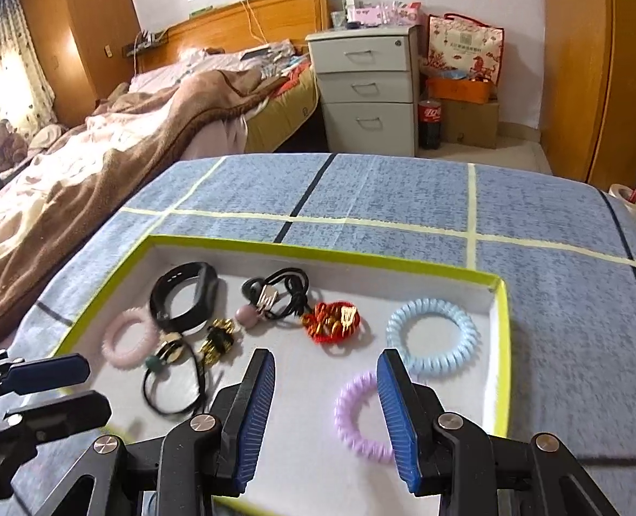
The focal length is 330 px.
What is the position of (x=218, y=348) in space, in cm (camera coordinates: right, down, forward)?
(-6.1, 5.5, 19.4)

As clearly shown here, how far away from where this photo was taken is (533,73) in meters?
1.173

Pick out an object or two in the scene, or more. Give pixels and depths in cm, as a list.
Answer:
- bed (83, 185): 67.2 cm
- purple coil (362, 418): 15.6 cm
- light blue coil (433, 332): 18.5 cm
- red knot charm (333, 321): 18.9 cm

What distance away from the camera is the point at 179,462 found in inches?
2.36

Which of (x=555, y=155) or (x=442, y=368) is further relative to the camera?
(x=555, y=155)

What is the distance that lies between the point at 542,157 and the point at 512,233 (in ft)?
4.743

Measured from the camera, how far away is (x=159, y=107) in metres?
1.207

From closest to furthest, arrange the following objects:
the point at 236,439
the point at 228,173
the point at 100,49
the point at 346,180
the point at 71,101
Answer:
1. the point at 236,439
2. the point at 346,180
3. the point at 228,173
4. the point at 100,49
5. the point at 71,101

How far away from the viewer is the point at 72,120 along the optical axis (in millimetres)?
1864

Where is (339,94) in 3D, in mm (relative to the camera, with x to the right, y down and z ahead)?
(84, -665, 1233)

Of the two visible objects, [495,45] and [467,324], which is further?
[495,45]

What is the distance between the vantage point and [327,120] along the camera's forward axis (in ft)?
4.382

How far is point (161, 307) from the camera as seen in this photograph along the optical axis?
0.742 feet

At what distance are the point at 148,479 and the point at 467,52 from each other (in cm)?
160.2

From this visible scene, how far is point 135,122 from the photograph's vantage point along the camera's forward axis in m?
1.097

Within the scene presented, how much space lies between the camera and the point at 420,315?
0.641 ft

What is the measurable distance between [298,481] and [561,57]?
145.6 centimetres

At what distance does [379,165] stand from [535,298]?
20.9 centimetres
